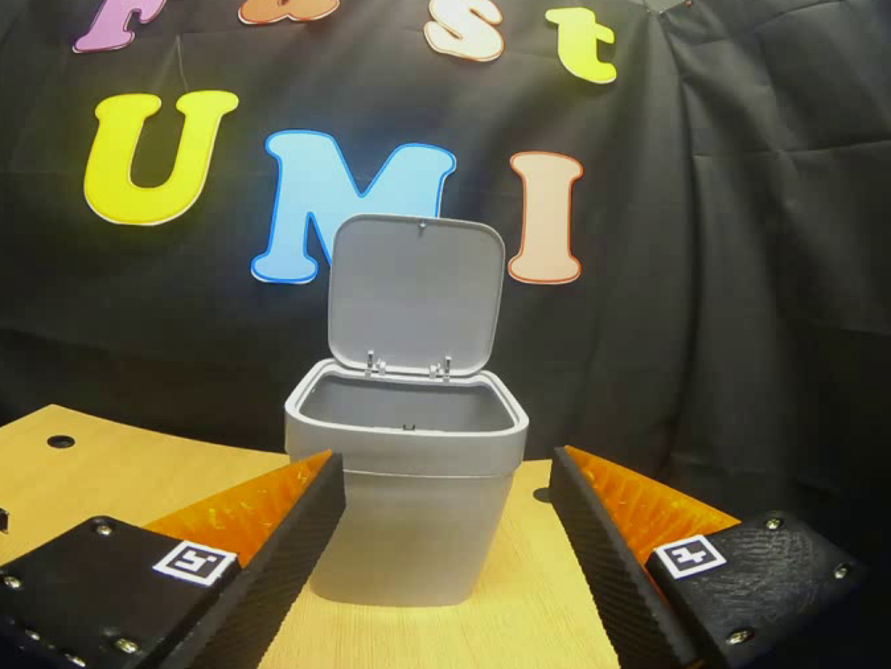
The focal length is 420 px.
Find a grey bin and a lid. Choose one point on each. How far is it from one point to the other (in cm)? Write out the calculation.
Grey bin: at (397, 402), depth ≈ 48.2 cm
Lid: at (414, 263), depth ≈ 46.6 cm
Gap across the image ≈ 19.0 cm
Depth gap = 48.2 − 46.6 = 1.6 cm
Distance = √(gap across the image² + depth gap²) = √(19.0² + 1.6²) = 19.1 cm
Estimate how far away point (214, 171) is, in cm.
65.0
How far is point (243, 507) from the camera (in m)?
0.096
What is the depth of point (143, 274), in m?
0.609
